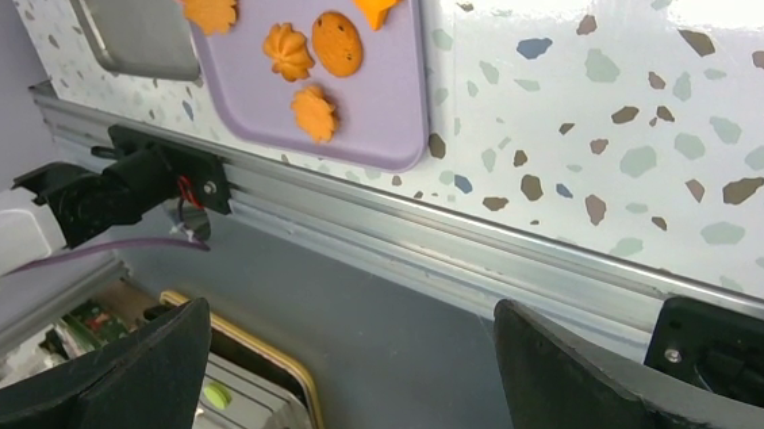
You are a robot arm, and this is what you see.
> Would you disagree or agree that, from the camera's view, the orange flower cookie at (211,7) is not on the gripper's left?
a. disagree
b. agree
a.
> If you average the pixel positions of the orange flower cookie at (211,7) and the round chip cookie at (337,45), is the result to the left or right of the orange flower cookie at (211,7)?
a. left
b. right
b.
